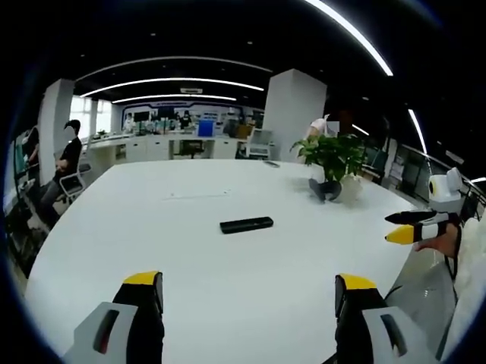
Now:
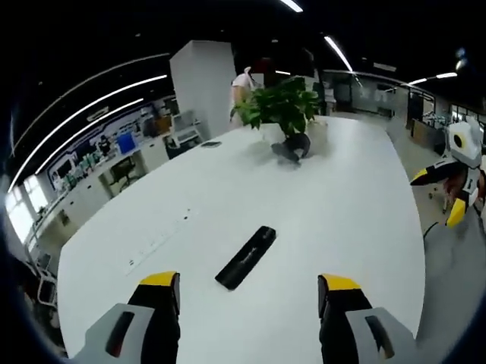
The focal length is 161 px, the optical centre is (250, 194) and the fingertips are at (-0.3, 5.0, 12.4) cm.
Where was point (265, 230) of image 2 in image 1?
[267, 220]
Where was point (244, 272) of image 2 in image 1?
[240, 230]
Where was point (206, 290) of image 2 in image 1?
[207, 228]
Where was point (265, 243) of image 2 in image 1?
[263, 225]
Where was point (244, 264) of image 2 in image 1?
[243, 227]
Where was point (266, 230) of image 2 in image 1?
[268, 220]
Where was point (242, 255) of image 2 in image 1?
[244, 222]
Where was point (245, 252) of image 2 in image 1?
[247, 222]
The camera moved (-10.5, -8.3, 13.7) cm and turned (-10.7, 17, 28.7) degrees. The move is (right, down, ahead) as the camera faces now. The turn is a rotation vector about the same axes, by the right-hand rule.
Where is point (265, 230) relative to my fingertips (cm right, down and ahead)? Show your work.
Same point in image 1: (267, 220)
Lens distortion: small
With the camera's turn undone = (267, 220) rotated by (10.7, -17, -28.7) degrees = (224, 191)
Parallax in x = 224 - 265 = -41 px
Pixels from centre = 224 - 250 = -26 px
Depth = (focal length · move right - pixels from centre · move ahead) / parallax = (161 · (-10.5) - (-26) · 13.7) / (-41) = (-1690.5 - (-356.2)) / (-41) = -1334.3 / (-41) = 32.5 cm
Right of the camera ≈ 3.0 cm
Down from the camera ≈ 7.5 cm
From the fingertips = (right, down, depth) - fingertips = (3.0, 7.5, 32.5) - (-0.3, 5.0, 12.4) = (3.3, 2.5, 20.1) cm
Between the fingers? no
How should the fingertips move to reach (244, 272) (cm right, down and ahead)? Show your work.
Same point in image 1: (240, 230)
Lens distortion: too large to triangulate
Estimated depth ≈ 25.8 cm
Right of the camera ≈ -1.2 cm
Down from the camera ≈ 13.7 cm
From the fingertips = (right, down, depth) - fingertips = (-1.2, 13.7, 25.8) - (-0.3, 5.0, 12.4) = (-0.9, 8.7, 13.4) cm
Between the fingers? no
